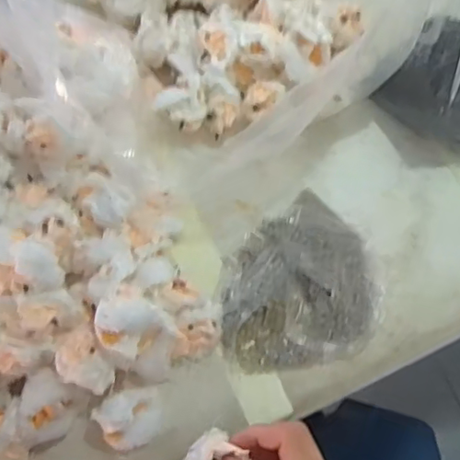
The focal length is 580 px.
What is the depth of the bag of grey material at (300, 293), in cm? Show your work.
Opposite edges: (305, 190), (303, 368)
Actual size: about 17.3 cm
Size in the image = sqrt((305 - 303)^2 + (368 - 190)^2) = 178 px
Distance = focal length * actual size / size in the image = 580 * 17.3 / 178 = 56.4 cm
